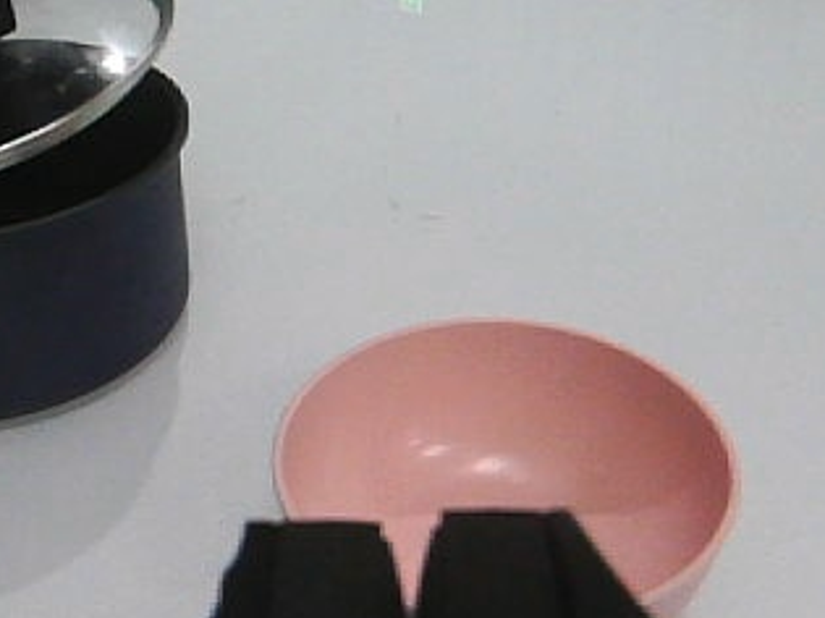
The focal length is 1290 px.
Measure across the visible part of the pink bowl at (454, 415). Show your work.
Actual span ≈ 13.3 cm
Opposite edges: (279, 445), (735, 482)
Apparent span = √((735 - 279)² + (482 - 445)²) = 457 px
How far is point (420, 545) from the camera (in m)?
0.41
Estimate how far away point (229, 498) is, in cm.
44.1
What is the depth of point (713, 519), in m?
0.36
